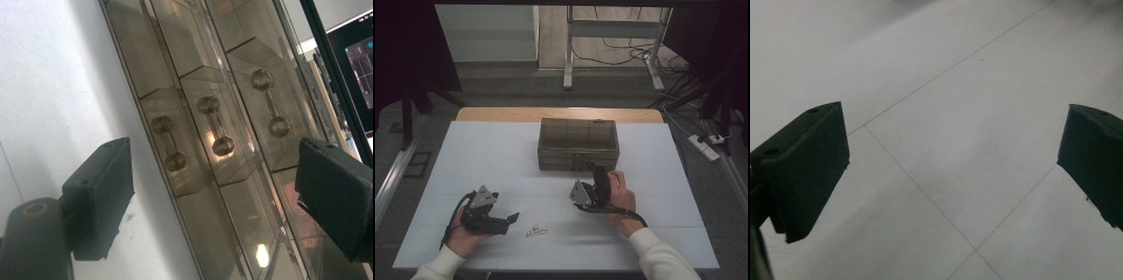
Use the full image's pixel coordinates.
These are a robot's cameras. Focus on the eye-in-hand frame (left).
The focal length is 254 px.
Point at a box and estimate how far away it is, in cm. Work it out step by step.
Position in the image: (216, 124)
Edges: (195, 73), (243, 180)
Size in pixels = sqrt((243 - 195)**2 + (180 - 73)**2) = 117 px
Real size ~ 6.9 cm
Distance = focal length * real size / size in pixels = 254 * 6.9 / 117 = 15.0 cm
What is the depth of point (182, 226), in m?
0.172
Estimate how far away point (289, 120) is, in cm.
12.9
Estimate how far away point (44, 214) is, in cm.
6.1
